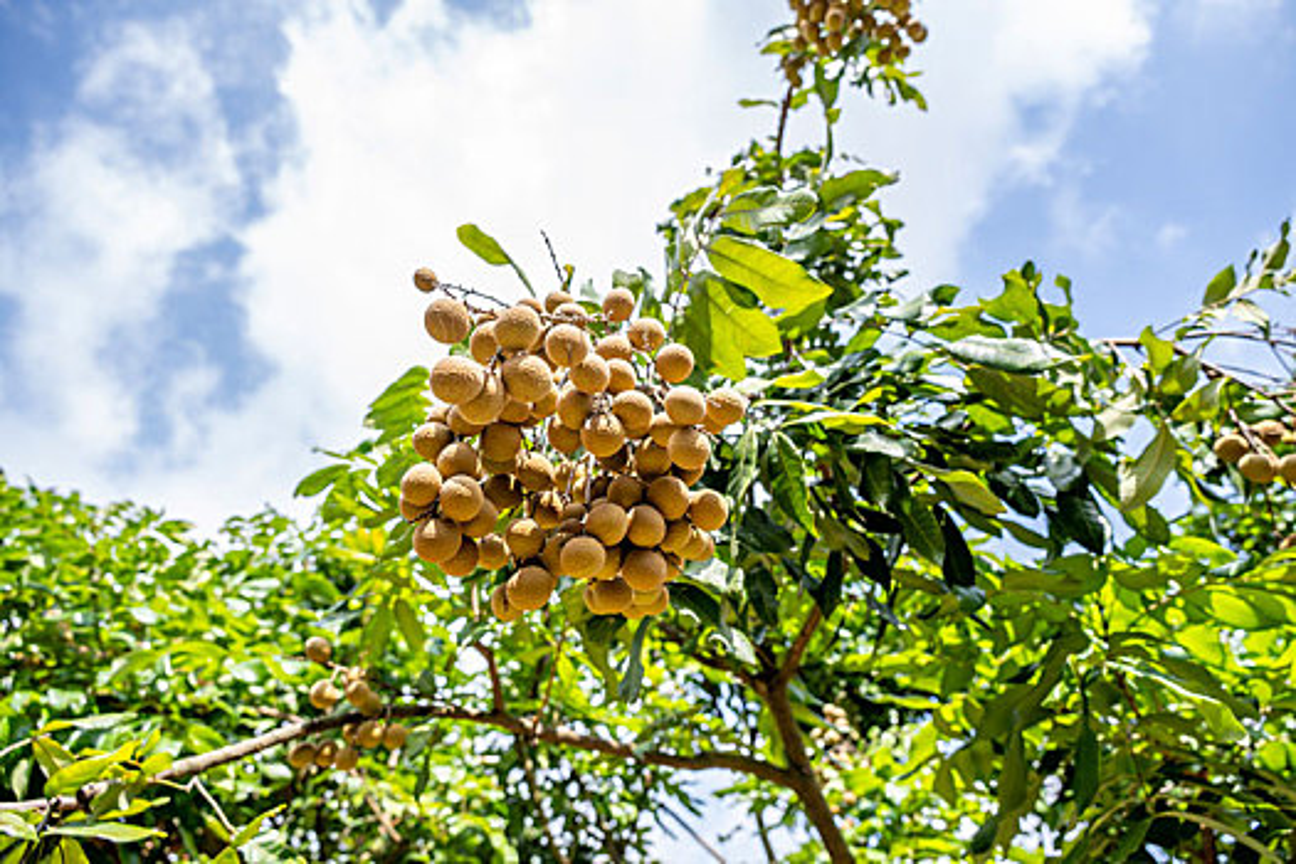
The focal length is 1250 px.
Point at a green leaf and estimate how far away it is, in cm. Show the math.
Location: (766, 275)
Opposite edges: (707, 248), (823, 297)
Size in pixels = √((823 − 707)² + (297 − 248)²) = 126 px
Real size ≈ 7.0 cm
Depth = focal length × real size / size in pixels = 1250 × 7.0 / 126 = 69.4 cm
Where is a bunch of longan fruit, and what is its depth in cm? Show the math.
Location: (564, 452)
Opposite edges: (418, 272), (667, 606)
Size in pixels = √((667 − 418)² + (606 − 272)²) = 417 px
Real size ≈ 20.4 cm
Depth = focal length × real size / size in pixels = 1250 × 20.4 / 417 = 61.2 cm
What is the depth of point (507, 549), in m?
0.632
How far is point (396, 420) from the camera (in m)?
0.818
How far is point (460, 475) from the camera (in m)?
0.598
